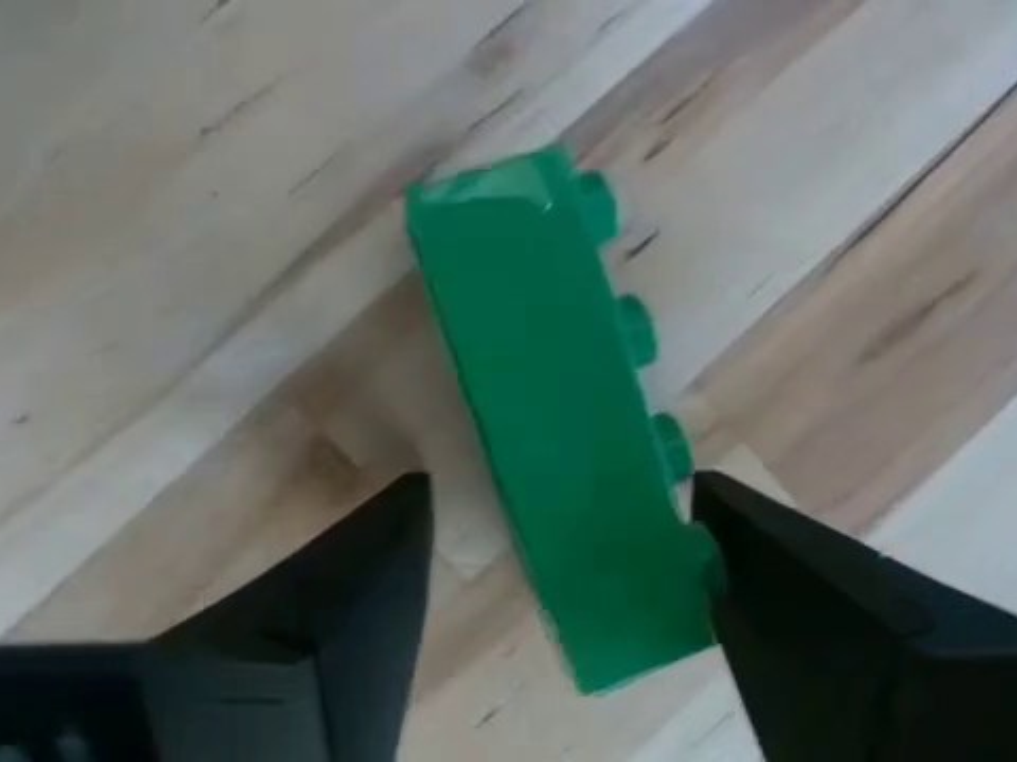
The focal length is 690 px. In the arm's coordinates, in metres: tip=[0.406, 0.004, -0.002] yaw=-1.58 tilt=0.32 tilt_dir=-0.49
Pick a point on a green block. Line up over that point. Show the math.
Green block: pixel (556, 420)
Where the gripper would land: (571, 498)
Error right in the image ≈ -0.008 m
Error up in the image ≈ 0.016 m
Image right, in the arm's axes = (cos(yaw), sin(yaw)) = (cos(-1.58), sin(-1.58)) = (-0.009, -1.000)
Image up, in the arm's axes = (-sin(yaw), cos(yaw)) = (1.000, -0.009)
Move = error right × image right + error up × image up = -0.008 × (-0.009, -1.000) + 0.016 × (1.000, -0.009) = (0.016, 0.008) m
Goal = tip + move = (0.406, 0.004) + (0.016, 0.008) = (0.422, 0.012) m
Length of the move = √(0.016² + 0.008²) = 0.018 m
Lined up before the move (within 0.02 m)? 0.018 < 0.02, so yes
